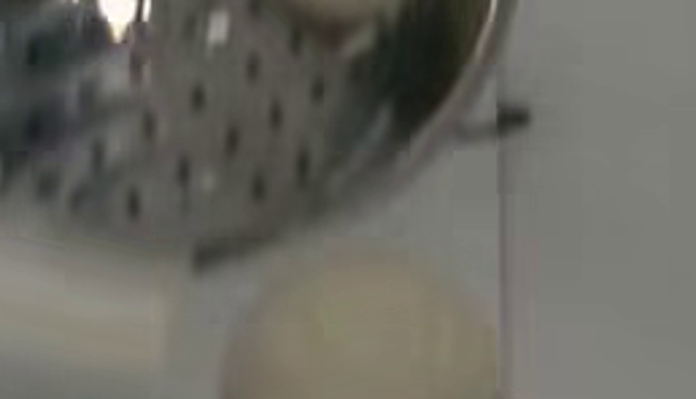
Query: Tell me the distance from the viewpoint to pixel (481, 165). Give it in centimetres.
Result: 61.1 centimetres
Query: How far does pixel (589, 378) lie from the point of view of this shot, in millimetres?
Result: 610 millimetres
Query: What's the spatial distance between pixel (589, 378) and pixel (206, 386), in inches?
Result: 10.6 inches
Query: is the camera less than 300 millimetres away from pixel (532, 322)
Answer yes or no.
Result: no
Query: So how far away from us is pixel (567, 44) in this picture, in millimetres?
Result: 640 millimetres
